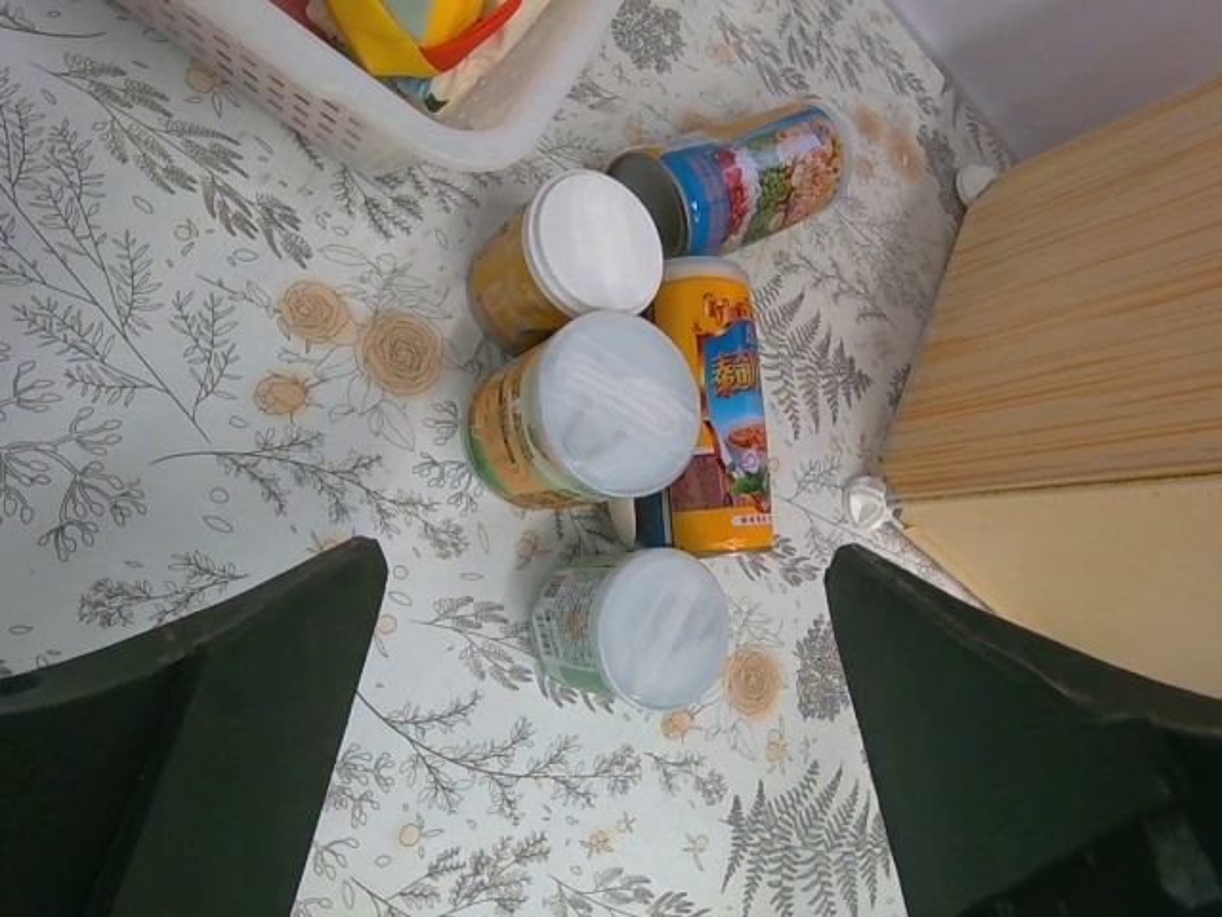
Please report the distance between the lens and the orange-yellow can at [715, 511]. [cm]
34.5 cm.
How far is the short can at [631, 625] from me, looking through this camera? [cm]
30.2 cm.
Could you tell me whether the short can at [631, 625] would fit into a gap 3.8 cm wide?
No.
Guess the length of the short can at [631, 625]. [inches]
3.6 in.
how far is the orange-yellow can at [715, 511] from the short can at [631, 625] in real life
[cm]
7.3 cm.
